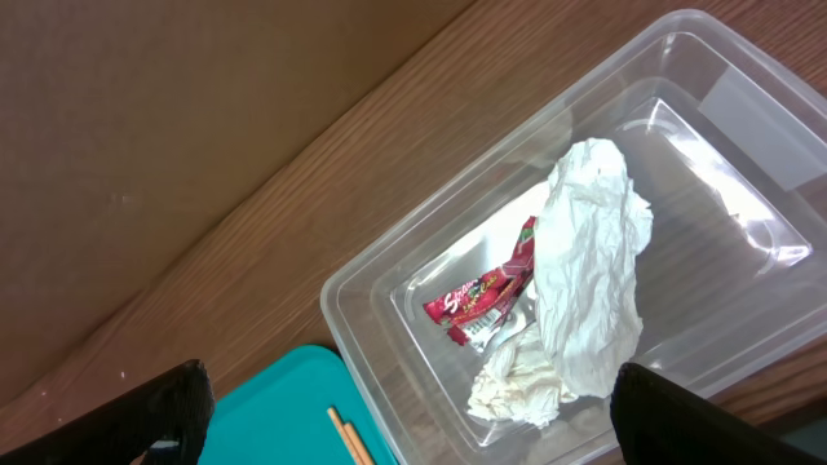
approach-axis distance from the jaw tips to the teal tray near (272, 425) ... 24.2 centimetres.
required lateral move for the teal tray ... Left.
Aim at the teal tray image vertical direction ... Down.
